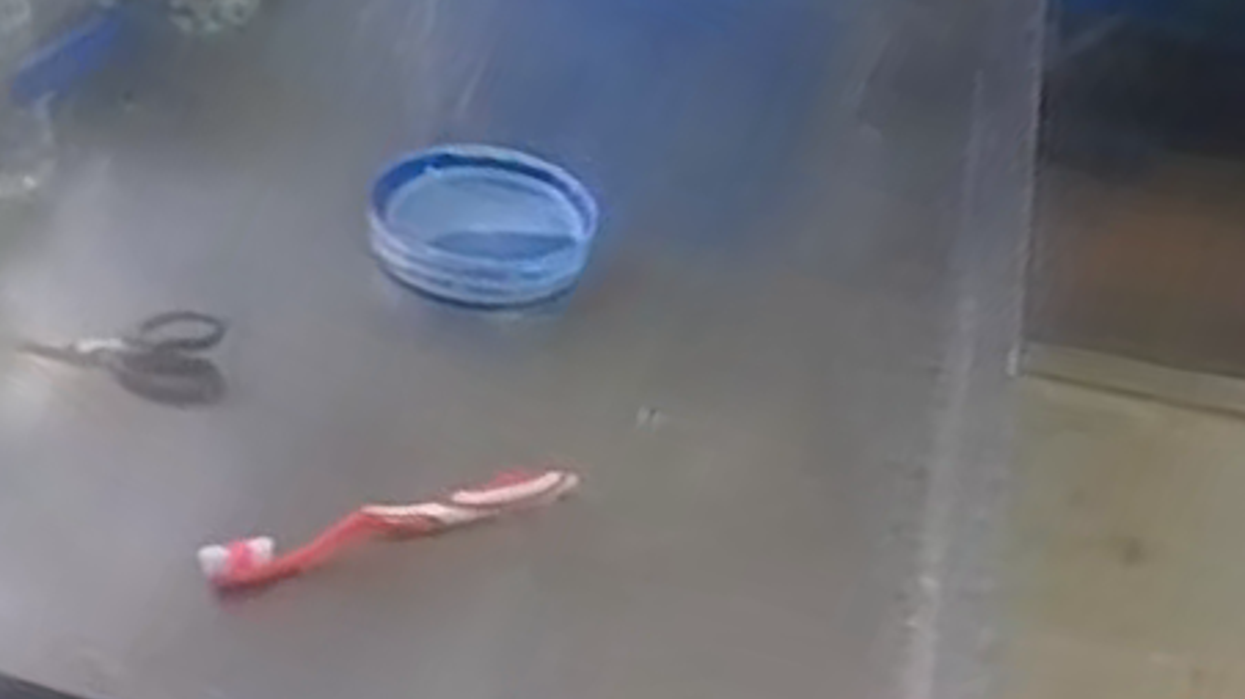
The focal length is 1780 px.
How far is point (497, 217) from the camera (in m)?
0.963
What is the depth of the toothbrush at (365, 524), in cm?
79.5
